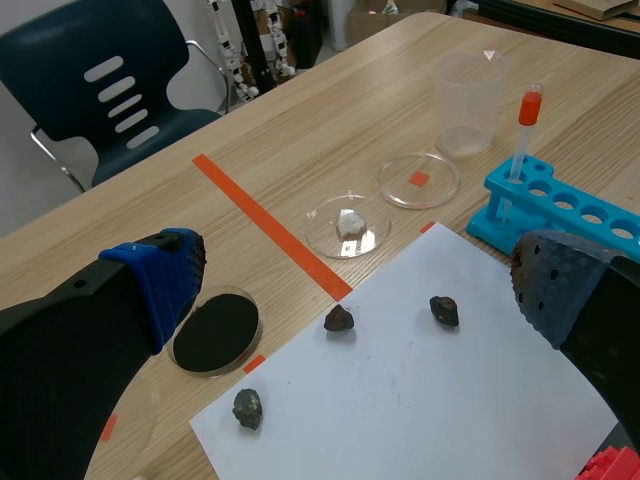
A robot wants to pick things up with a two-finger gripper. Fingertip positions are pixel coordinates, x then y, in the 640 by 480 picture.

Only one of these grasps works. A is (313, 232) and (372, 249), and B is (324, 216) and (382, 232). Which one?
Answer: B

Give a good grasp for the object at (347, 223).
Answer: [[327, 228], [374, 221]]

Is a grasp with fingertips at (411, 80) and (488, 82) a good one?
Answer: No

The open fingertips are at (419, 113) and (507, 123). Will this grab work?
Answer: No

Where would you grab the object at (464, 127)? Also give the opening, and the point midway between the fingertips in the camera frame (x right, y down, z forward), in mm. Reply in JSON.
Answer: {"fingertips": [[428, 91], [512, 92]], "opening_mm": 90, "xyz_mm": [164, -176, 441]}

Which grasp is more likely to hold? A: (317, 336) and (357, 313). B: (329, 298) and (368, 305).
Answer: A

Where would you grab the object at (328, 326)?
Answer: [[313, 330], [365, 317]]

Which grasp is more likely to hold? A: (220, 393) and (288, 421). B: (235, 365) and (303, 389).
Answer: A

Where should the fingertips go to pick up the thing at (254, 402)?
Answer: [[226, 411], [276, 410]]

